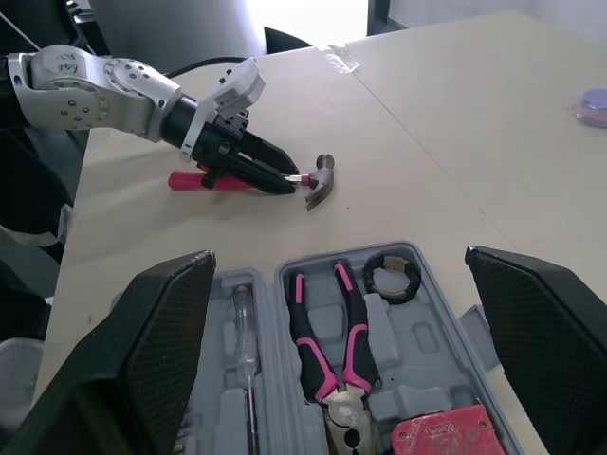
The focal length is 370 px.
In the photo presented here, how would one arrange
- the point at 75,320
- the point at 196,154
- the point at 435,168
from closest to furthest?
the point at 75,320
the point at 196,154
the point at 435,168

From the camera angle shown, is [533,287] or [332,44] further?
[332,44]

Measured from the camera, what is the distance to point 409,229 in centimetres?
35.4

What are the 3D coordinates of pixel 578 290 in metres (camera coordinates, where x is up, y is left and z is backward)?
(-0.011, -0.049, -0.068)

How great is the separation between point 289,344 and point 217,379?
5.3cm

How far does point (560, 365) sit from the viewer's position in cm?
6.6

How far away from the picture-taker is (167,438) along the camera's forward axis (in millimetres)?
68

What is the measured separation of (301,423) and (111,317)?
19.0cm

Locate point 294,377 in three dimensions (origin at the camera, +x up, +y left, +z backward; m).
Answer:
(-0.097, 0.010, -0.242)

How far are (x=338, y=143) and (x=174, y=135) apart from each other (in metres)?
0.195

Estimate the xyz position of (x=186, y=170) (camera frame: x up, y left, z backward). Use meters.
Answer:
(0.068, 0.145, -0.439)

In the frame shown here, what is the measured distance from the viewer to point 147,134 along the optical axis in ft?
1.197

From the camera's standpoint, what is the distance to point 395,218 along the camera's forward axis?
365 millimetres

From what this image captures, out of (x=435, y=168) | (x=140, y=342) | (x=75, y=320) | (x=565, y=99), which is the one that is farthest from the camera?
(x=565, y=99)

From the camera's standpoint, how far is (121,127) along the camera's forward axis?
0.353 m

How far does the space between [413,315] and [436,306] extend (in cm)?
1.7

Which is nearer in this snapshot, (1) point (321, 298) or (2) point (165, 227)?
(1) point (321, 298)

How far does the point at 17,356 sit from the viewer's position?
345mm

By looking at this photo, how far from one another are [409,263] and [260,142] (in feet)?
0.638

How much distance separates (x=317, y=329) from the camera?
0.271 metres

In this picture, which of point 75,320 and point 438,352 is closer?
point 438,352

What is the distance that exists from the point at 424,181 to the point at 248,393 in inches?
11.04

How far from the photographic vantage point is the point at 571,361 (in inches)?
2.48
